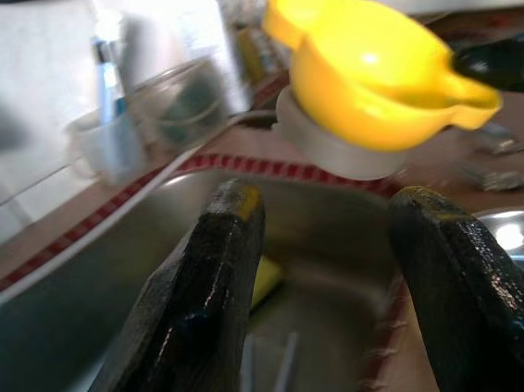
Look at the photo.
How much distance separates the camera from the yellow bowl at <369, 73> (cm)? 28.7 cm
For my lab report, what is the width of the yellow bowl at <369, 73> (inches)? 5.5 in
